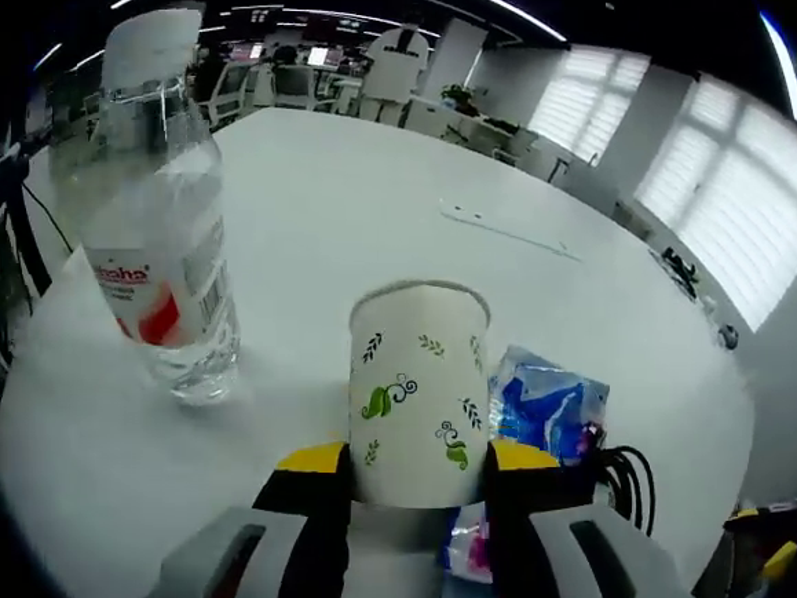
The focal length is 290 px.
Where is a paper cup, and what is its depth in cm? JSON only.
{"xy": [417, 379], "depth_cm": 9.5}
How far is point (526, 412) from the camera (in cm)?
16.6
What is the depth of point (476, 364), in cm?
10.7
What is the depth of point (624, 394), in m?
0.25
